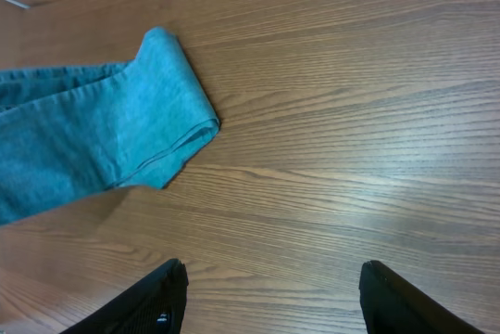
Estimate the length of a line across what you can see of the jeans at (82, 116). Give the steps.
True size ≈ 23.1 cm
Opposite edges: (70, 67), (102, 190)
Size in the image = √((102 - 70)² + (190 - 67)²) = 127 px
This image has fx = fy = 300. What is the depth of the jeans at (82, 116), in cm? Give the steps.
Depth = focal length · true size / size in the image = 300 · 23.1 / 127 = 54.6 cm
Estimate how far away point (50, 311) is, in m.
0.660
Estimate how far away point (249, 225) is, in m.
0.472
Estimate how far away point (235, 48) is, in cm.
50.2
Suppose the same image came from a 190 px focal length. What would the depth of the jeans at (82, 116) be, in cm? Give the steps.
Depth = focal length · true size / size in the image = 190 · 23.1 / 127 = 34.6 cm
